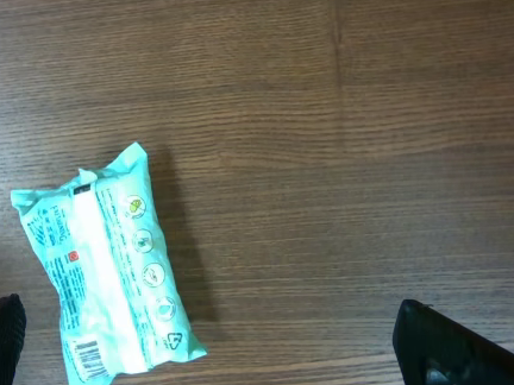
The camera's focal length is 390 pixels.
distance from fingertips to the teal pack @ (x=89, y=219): 13.0 centimetres
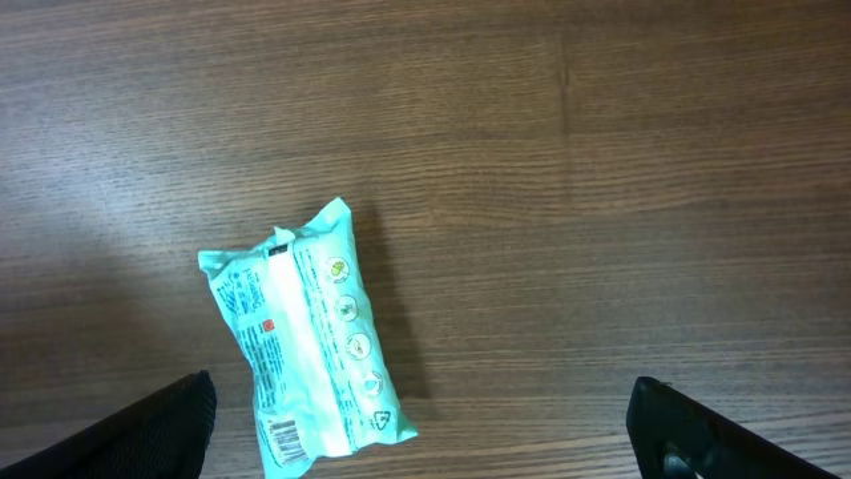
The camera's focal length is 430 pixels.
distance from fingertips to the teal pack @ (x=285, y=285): 13.0 centimetres
